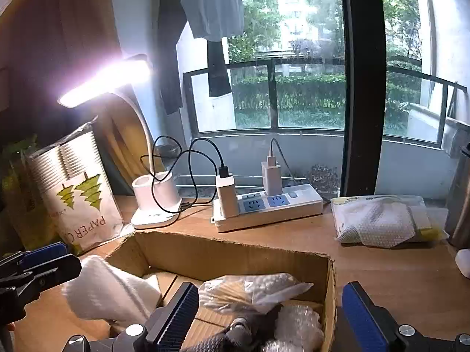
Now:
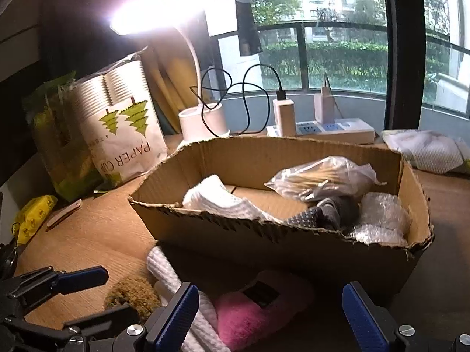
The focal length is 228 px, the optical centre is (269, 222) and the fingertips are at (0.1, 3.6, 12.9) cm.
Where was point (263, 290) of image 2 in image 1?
out of view
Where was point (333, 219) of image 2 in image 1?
[240, 344]
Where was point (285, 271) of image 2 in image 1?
out of view
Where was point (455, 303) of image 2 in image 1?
out of view
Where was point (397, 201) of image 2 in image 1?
[311, 318]
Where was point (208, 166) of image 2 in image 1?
[151, 253]
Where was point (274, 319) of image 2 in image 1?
out of view
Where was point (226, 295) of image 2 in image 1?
out of view
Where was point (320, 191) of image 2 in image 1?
[237, 307]
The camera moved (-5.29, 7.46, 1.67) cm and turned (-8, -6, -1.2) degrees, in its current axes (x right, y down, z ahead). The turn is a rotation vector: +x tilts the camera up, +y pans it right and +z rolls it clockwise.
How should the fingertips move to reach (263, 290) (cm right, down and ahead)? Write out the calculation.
Same point in image 1: out of view, so can't triangulate
Estimated depth ≈ 14.8 cm
Right of the camera ≈ -0.4 cm
Down from the camera ≈ 4.6 cm
From the fingertips = (right, down, depth) - fingertips = (-0.4, 4.6, 14.8) - (0.1, 3.6, 12.9) = (-0.5, 1.0, 1.9) cm
Would the fingertips close on that exact spot? no
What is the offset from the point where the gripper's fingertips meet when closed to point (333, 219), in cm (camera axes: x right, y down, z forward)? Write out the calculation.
Same point in image 1: (240, 344)
Lens distortion: too large to triangulate
Estimated depth ≈ 15.8 cm
Right of the camera ≈ 4.6 cm
Down from the camera ≈ -0.2 cm
From the fingertips = (right, down, depth) - fingertips = (4.6, -0.2, 15.8) - (0.1, 3.6, 12.9) = (4.5, -3.8, 2.9) cm
Would the fingertips close on that exact spot? no
